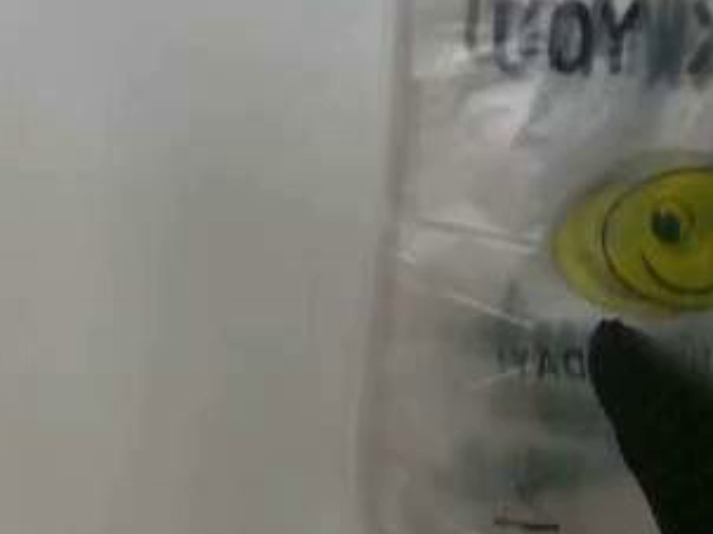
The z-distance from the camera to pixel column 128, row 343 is 50.7 centimetres.
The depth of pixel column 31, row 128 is 47.1 centimetres.
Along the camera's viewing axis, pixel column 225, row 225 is 49.7 centimetres out.
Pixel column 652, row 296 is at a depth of 48.5 centimetres.
